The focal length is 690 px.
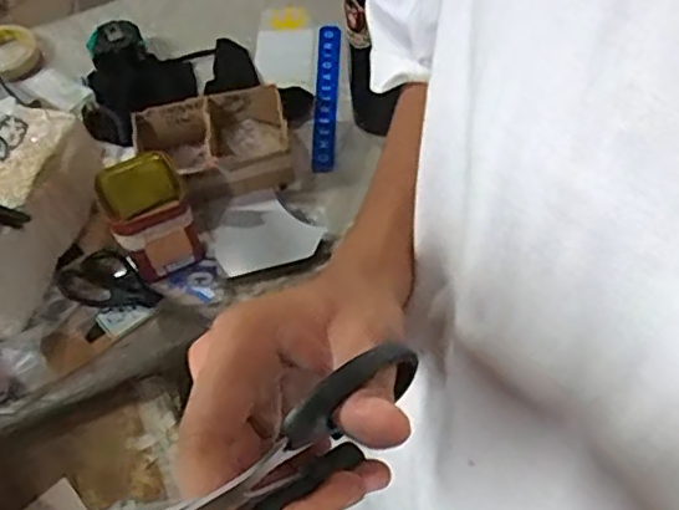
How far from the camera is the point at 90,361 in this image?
2.274 ft

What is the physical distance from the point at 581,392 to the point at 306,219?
0.55 meters

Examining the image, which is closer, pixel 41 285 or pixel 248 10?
pixel 41 285

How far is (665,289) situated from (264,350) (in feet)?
0.44

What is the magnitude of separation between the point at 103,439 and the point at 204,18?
2.048 ft

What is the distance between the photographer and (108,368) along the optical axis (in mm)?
691

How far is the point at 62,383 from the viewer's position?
2.239 ft

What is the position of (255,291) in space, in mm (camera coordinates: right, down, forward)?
(-89, 39, 731)

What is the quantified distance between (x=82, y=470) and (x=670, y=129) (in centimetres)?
62.9

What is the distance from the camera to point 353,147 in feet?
2.76

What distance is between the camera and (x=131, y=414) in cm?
69.2

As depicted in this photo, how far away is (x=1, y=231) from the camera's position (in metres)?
0.66

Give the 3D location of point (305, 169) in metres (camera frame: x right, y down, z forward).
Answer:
(-0.041, -0.101, 0.824)

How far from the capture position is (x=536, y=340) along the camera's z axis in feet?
0.86

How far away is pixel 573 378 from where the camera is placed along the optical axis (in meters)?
0.25

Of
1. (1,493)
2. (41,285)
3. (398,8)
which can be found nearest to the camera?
(398,8)

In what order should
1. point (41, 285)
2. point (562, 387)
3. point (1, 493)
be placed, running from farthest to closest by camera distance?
point (41, 285) > point (1, 493) > point (562, 387)

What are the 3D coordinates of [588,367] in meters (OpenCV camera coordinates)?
(0.089, 0.040, 0.248)

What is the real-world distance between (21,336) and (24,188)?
147 millimetres

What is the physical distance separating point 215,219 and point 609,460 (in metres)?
0.60

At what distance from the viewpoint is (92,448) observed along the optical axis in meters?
0.68

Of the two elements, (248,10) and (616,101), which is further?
(248,10)

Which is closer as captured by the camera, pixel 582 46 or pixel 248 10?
pixel 582 46
